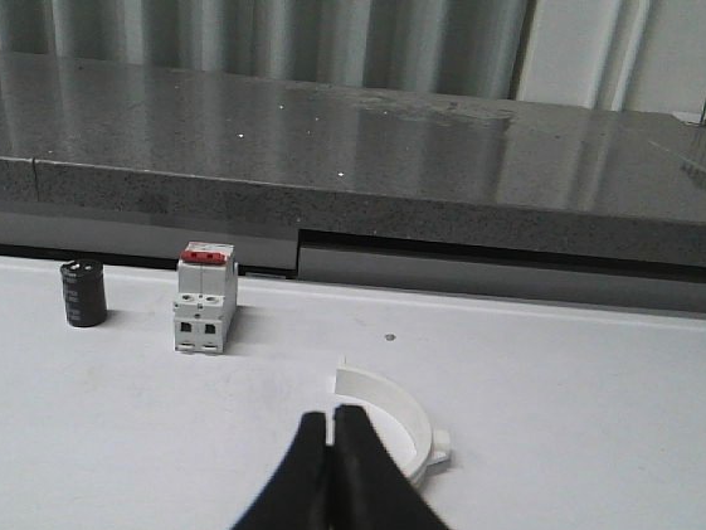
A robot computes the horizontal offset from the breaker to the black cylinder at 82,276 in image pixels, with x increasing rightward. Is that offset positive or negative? Negative
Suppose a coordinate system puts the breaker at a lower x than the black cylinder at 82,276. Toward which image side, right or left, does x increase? Left
